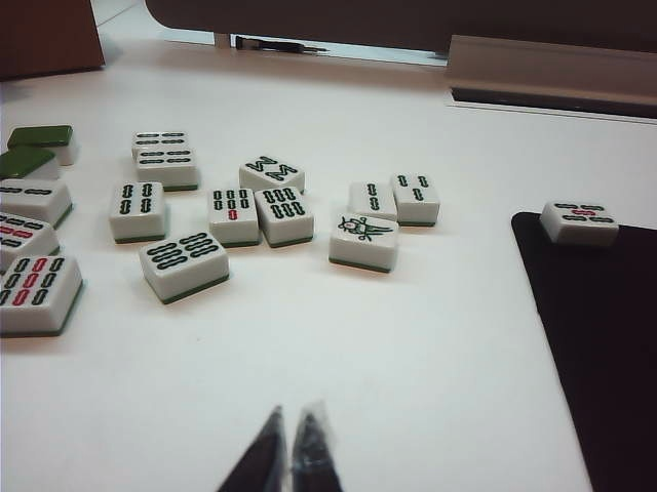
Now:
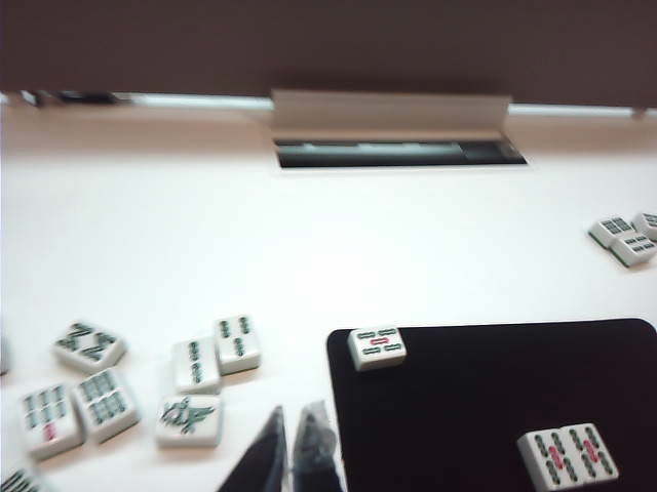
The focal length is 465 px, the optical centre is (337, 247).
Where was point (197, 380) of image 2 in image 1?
[375, 208]
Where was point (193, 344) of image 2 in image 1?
[371, 185]
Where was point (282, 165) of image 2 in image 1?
[456, 99]
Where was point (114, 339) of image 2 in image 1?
[296, 170]
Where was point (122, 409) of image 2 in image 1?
[302, 213]
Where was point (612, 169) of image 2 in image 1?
out of view
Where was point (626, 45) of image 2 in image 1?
out of view
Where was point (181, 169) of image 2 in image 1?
[358, 93]
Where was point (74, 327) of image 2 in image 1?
[261, 158]
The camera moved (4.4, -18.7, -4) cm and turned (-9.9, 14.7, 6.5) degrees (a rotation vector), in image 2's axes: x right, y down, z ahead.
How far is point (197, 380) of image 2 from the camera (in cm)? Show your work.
Match in image 1: (375, 208)
Lens distortion: small
Without the rotation = (375, 208) rotated by (9.9, -14.7, -6.5) degrees = (244, 126)
Parallax in y = 126 - 380 = -254 px
Pixels from centre = 126 - 247 = -121 px
Depth = (focal length * move down - pixels from centre * move ahead) / parallax = (465 * (-18.7) - (-121) * (-4)) / (-254) = (-8695.5 - 484) / (-254) = -9179.5 / (-254) = 36.1 cm
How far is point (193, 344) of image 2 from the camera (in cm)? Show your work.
Match in image 1: (371, 185)
Lens distortion: small
Without the rotation = (371, 185) rotated by (9.9, -14.7, -6.5) degrees = (237, 102)
Parallax in y = 102 - 344 = -242 px
Pixels from centre = 102 - 247 = -145 px
Depth = (focal length * move down - pixels from centre * move ahead) / parallax = (465 * (-18.7) - (-145) * (-4)) / (-242) = (-8695.5 - 580) / (-242) = -9275.5 / (-242) = 38.3 cm
